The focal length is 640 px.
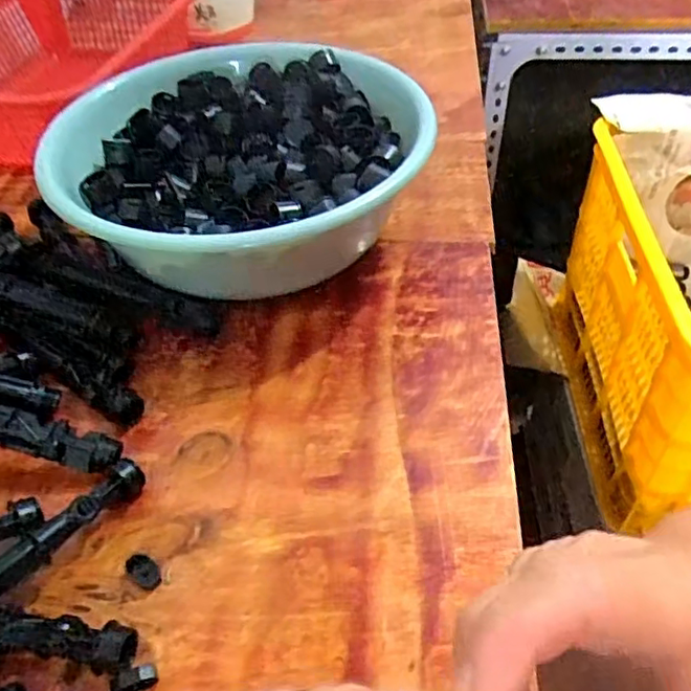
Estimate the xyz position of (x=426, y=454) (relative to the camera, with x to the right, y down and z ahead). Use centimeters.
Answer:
(5.0, 6.8, 39.3)

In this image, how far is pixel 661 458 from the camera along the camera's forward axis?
24.23 inches

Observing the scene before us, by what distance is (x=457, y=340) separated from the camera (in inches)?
17.98

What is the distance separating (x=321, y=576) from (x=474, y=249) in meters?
0.299

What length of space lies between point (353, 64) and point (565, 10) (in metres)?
0.467

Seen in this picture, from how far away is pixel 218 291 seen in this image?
0.473m

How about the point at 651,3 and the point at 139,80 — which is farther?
the point at 651,3

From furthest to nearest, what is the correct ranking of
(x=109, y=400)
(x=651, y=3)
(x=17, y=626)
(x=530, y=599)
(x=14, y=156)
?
(x=651, y=3) → (x=14, y=156) → (x=109, y=400) → (x=17, y=626) → (x=530, y=599)

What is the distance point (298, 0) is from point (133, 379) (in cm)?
80.1

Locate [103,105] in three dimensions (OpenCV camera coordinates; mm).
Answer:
(-203, -201, 533)

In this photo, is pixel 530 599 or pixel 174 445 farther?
pixel 174 445

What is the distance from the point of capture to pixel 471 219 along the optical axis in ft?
1.817

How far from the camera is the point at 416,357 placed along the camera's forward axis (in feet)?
1.478

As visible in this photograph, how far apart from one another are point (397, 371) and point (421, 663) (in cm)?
18.8

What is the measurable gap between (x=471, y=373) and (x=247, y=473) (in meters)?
0.163

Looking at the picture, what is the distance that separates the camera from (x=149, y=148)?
53.9cm

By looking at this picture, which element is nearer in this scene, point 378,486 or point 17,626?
point 17,626

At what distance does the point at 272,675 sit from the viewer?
0.313 meters

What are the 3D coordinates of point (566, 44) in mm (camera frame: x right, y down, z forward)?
(300, -407, 853)

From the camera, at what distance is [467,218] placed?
55.5 cm

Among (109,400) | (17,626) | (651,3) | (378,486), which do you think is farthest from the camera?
(651,3)

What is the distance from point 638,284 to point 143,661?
553mm

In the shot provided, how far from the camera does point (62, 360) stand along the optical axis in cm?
44.4
